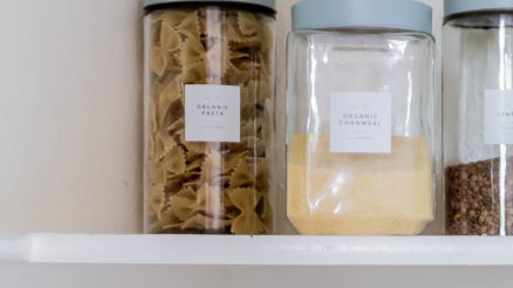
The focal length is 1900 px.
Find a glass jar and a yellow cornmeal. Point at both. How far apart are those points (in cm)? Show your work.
Glass jar: at (207, 102), depth ≈ 152.2 cm
Yellow cornmeal: at (358, 187), depth ≈ 147.6 cm
Difference across the image ≈ 14.0 cm
Depth difference = 152.2 − 147.6 = 4.6 cm
Straight-line distance = √(difference across the image² + depth difference²) = √(14.0² + 4.6²) = 14.7 cm
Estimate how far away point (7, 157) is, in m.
1.521
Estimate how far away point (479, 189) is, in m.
1.527
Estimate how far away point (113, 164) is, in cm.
161.5
